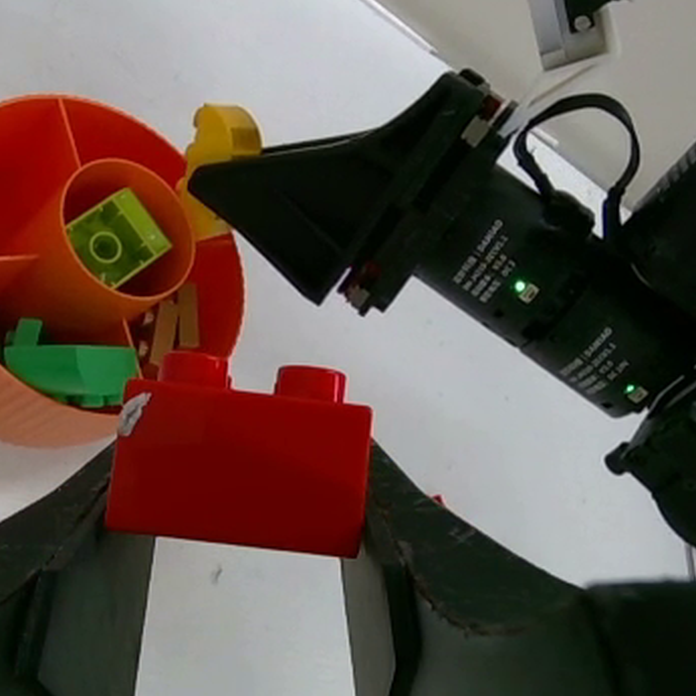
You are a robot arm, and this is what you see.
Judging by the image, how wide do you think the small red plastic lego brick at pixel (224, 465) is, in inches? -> Just about 0.8 in.
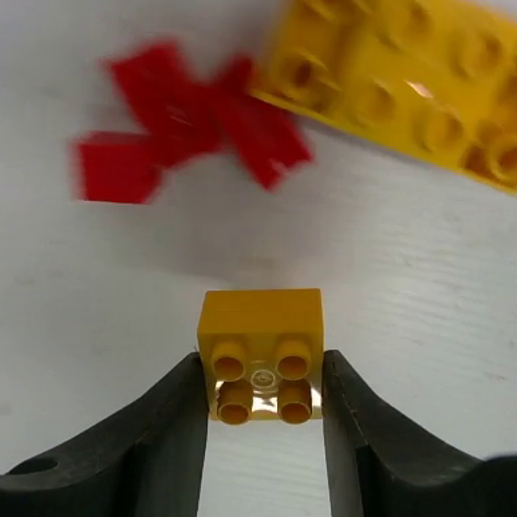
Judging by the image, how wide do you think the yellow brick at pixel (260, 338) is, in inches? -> Just about 1.2 in.
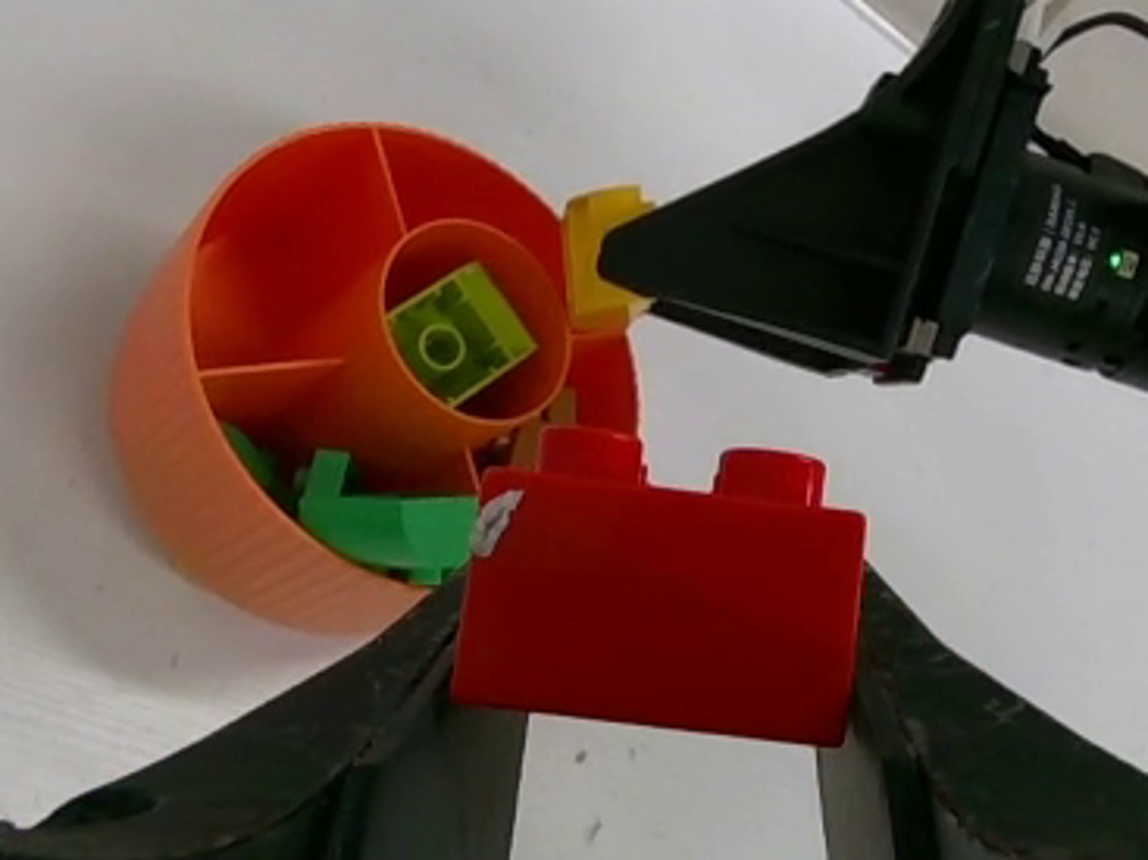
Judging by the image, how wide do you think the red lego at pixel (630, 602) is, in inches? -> Just about 0.8 in.
